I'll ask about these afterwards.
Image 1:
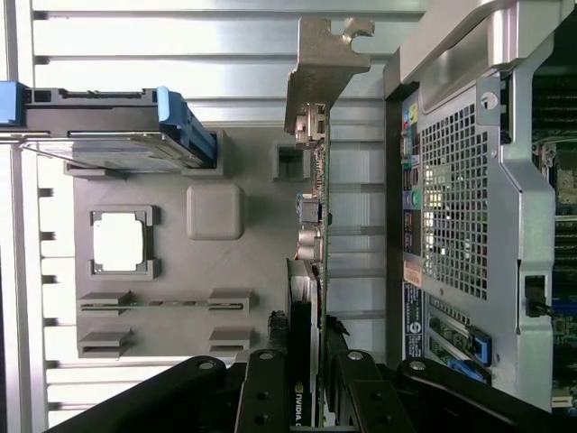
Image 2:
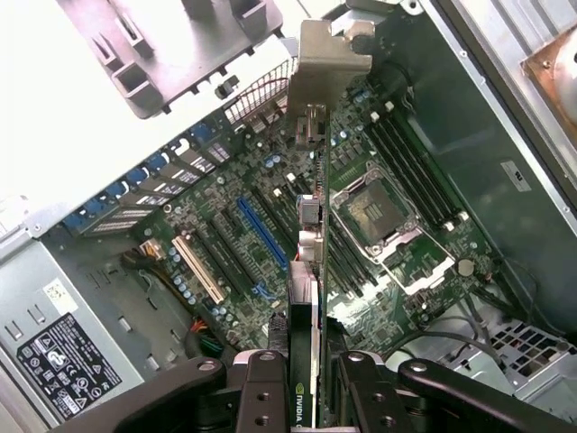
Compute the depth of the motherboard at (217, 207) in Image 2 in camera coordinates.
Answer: Close to 40.0 centimetres.
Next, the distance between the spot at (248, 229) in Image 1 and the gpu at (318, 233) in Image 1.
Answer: Roughly 18.1 centimetres in a straight line.
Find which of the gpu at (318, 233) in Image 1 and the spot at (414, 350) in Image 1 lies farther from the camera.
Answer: The spot at (414, 350) in Image 1 lies farther out.
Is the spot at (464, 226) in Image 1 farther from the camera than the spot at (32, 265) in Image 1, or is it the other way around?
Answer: That's the spot at (32, 265) in Image 1.
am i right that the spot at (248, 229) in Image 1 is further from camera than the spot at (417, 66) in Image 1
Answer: yes
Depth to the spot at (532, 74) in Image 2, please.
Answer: The spot at (532, 74) in Image 2 sits about 42.9 centimetres away.
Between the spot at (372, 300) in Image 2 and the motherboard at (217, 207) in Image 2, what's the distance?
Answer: Looks like 20.5 centimetres.
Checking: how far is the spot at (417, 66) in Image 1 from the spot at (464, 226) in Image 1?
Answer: The distance is about 11.7 centimetres.
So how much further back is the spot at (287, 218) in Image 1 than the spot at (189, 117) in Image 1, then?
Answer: Estimated 12.9 centimetres.
